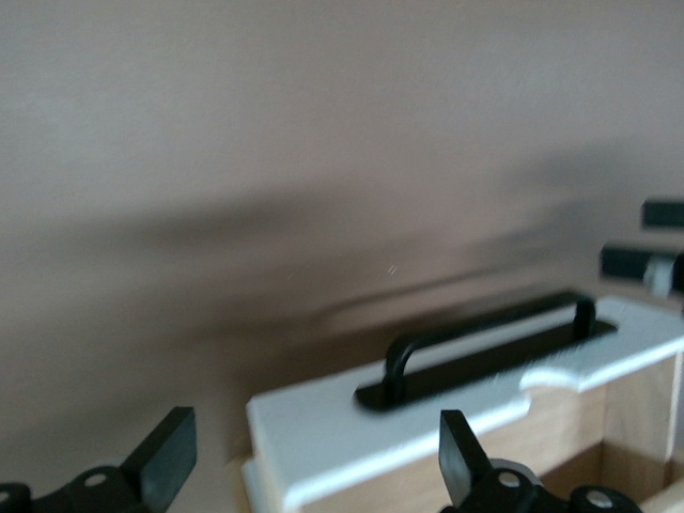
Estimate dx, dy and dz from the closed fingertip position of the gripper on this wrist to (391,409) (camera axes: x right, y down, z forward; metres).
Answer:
(0.038, 0.027, 0.082)

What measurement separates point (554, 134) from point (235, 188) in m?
0.35

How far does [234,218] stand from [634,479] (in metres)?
0.42

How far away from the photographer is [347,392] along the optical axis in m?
0.27

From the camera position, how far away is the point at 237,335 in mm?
358

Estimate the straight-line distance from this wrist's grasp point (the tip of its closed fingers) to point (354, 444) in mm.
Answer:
73

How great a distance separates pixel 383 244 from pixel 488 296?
0.16 m

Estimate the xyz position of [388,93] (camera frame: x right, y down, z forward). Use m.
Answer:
(0.038, -0.149, 0.367)

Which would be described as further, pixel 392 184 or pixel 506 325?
pixel 392 184

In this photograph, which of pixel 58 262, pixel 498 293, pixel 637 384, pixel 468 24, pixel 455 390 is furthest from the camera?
pixel 498 293

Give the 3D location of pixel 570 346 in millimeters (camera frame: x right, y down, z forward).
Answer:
(160, 61, 292)

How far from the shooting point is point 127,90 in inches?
11.10

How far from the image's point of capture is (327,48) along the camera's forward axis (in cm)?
33.6

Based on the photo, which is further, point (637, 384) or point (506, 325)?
point (637, 384)

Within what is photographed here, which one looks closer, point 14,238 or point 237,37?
point 14,238

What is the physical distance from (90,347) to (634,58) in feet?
2.08

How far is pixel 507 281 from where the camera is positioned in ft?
1.57

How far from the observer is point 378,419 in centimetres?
24.3

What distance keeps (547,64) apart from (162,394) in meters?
0.49

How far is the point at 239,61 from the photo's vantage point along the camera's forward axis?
30.9cm

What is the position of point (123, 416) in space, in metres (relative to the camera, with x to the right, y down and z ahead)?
(-0.178, 0.125, 0.330)

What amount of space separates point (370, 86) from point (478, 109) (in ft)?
0.40

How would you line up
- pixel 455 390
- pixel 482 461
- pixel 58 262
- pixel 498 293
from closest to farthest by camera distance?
pixel 482 461
pixel 455 390
pixel 58 262
pixel 498 293

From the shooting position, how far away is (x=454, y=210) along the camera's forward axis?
0.42 meters

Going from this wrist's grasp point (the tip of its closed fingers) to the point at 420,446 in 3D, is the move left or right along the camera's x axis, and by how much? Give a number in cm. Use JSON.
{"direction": "right", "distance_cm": 5.1}

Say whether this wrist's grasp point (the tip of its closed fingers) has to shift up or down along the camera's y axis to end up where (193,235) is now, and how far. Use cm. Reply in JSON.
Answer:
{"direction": "up", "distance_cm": 8.2}

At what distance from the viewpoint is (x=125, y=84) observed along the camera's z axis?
28.1cm
